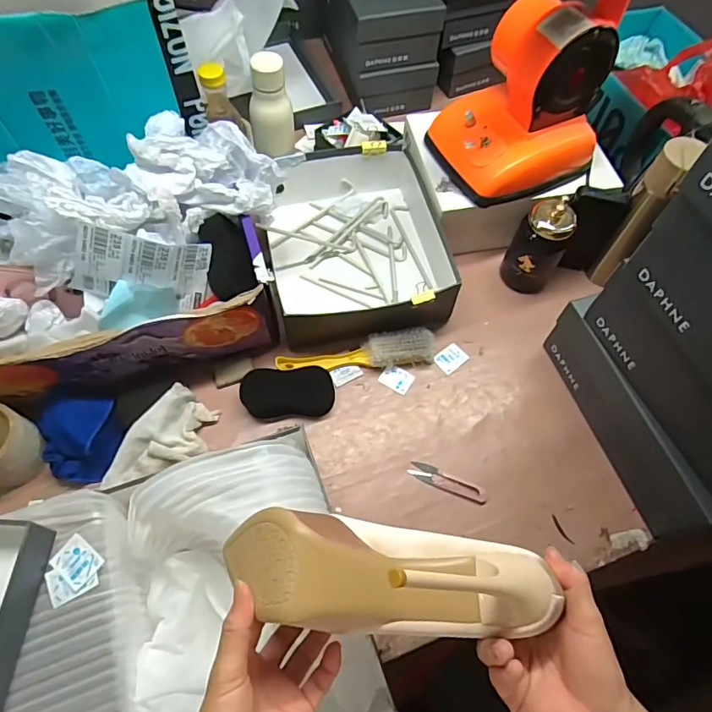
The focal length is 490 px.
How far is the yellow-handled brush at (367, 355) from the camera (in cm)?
71.1
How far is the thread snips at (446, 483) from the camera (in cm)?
64.5
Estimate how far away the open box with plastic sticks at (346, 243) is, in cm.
77.8
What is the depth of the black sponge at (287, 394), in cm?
68.7
